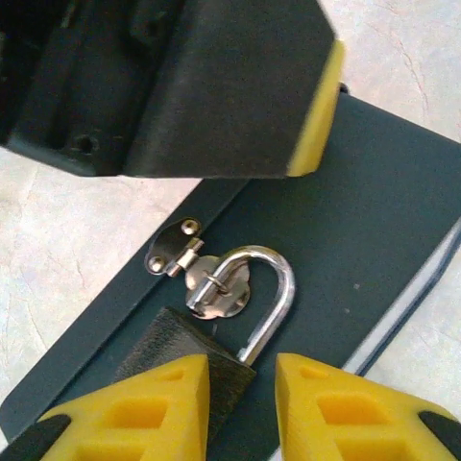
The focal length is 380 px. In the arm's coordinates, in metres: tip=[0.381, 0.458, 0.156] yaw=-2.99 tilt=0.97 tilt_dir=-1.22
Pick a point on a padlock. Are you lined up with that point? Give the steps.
Padlock: at (174, 347)
Spot straight below the gripper: (249, 377)
Offset right in the image ≈ -0.022 m
Offset up in the image ≈ 0.008 m
Image right, in the arm's axes = (cos(yaw), sin(yaw)) = (cos(-2.99), sin(-2.99)) = (-0.989, -0.151)
Image up, in the arm's axes = (-sin(yaw), cos(yaw)) = (0.151, -0.989)
Move = offset right × image right + offset up × image up = -0.022 × (-0.989, -0.151) + 0.008 × (0.151, -0.989) = (0.023, -0.005) m
Goal = tip + move = (0.381, 0.458) + (0.023, -0.005) = (0.404, 0.453) m
Distance to move = √(0.023² + (-0.005)²) = 0.024 m
Lined up (within 0.02 m)? 0.024 ≥ 0.02, so no
